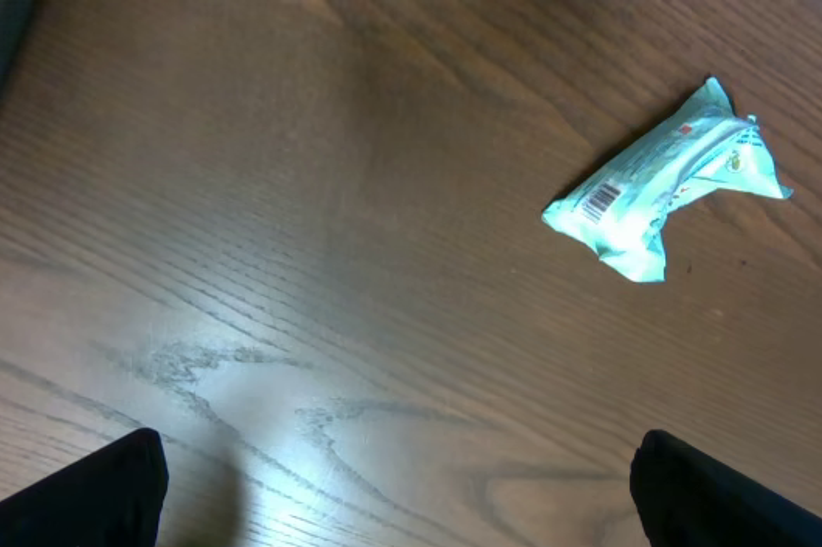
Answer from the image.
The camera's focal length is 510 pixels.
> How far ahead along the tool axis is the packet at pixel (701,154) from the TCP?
19.4cm
